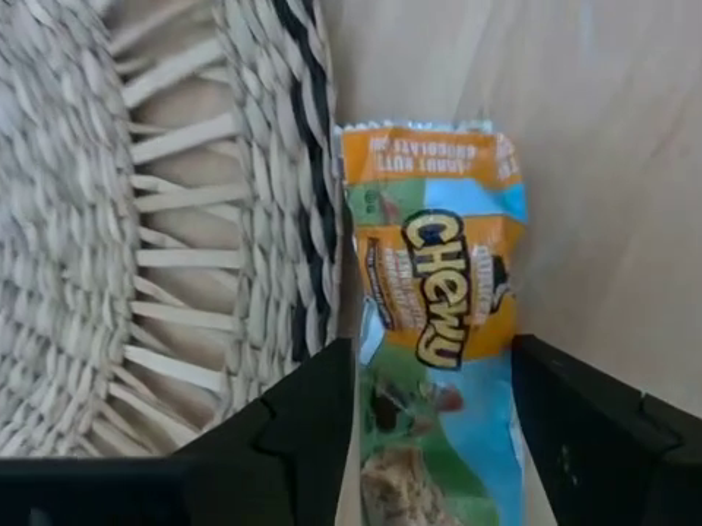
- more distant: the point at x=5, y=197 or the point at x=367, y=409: The point at x=5, y=197
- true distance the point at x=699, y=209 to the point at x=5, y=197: 19.2 cm
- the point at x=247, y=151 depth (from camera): 12.4 cm
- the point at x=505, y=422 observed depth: 10.4 cm
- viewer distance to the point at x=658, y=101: 10.1 cm
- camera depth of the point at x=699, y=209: 10.1 cm
